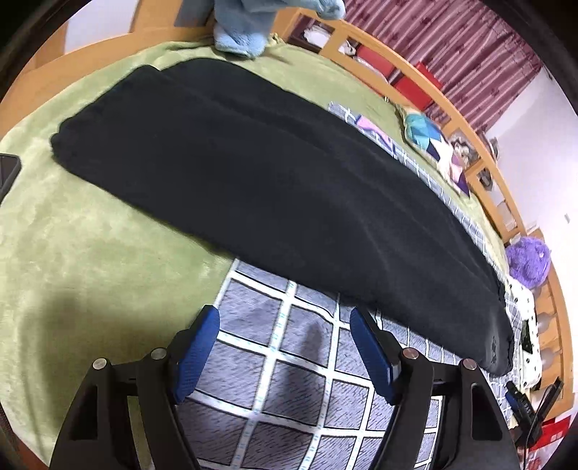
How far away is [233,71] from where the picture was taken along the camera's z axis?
240mm

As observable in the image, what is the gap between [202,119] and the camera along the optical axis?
6.53 inches

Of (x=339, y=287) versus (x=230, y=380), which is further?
(x=339, y=287)

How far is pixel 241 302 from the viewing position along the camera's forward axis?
0.12 m

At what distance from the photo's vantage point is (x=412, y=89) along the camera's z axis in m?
1.34

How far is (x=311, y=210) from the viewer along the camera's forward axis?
172 mm

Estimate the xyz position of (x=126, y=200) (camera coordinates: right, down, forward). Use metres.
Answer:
(-0.105, -0.034, 0.117)

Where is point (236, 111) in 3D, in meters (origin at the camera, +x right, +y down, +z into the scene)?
(-0.052, -0.149, 0.198)

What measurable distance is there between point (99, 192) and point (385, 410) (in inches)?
10.36

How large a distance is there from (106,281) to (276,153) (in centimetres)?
16.8

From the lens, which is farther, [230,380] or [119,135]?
[119,135]

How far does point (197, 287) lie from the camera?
0.386ft

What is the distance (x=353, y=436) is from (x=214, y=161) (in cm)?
22.5

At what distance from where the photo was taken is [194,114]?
164mm

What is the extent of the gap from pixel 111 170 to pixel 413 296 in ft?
0.92

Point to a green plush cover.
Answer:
[90, 253]

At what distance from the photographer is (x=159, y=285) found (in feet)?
0.35

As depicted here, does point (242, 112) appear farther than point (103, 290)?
Yes
